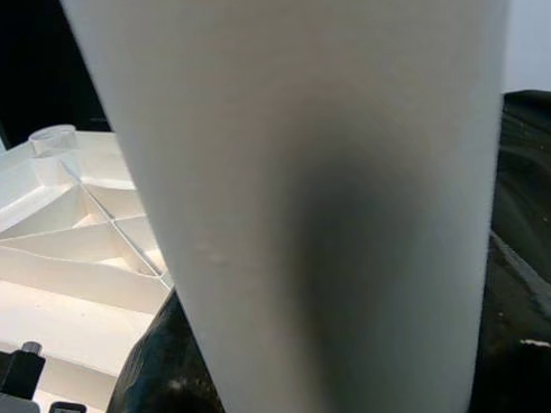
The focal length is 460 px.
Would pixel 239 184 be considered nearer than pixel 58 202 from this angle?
Yes

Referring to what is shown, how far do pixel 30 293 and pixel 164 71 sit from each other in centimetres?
33.2

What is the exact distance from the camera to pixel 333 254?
0.182 ft

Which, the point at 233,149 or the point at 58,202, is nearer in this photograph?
the point at 233,149

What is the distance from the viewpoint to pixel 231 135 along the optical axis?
5.0 cm

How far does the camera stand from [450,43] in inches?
1.96

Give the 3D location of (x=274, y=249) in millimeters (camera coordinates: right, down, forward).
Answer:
(0, 5, 55)

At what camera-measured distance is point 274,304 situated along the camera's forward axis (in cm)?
5.8

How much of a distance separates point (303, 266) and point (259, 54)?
2.6 centimetres

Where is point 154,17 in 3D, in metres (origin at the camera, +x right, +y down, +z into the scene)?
(-0.012, -0.019, 0.046)

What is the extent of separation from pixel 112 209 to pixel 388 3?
1.311 ft

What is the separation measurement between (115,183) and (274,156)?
16.89 inches

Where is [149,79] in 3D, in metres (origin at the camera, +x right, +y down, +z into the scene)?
(-0.014, -0.014, 0.049)

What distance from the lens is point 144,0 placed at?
0.045 metres

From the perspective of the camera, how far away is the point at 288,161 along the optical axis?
51 mm

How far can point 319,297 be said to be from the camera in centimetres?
5.7

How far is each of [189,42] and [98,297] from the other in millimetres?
312

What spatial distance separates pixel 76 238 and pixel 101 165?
0.131 meters

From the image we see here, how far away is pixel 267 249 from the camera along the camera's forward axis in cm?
5.6

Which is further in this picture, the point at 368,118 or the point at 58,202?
the point at 58,202

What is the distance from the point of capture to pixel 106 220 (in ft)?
1.303
